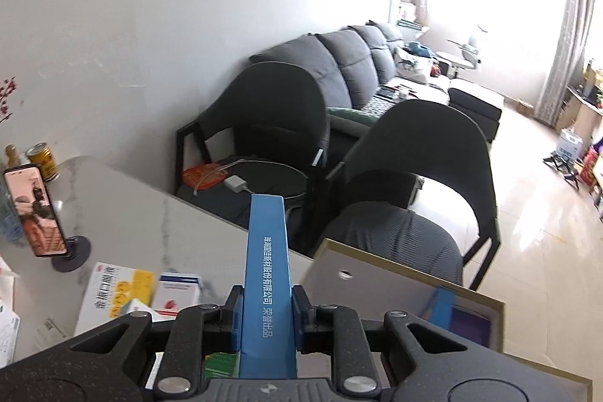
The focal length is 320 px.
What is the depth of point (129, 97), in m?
0.847
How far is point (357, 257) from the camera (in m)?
0.367
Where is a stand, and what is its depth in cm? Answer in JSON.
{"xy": [78, 245], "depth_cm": 51.7}
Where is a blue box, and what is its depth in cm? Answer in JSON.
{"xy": [268, 346], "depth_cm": 10.7}
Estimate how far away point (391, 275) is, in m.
0.357
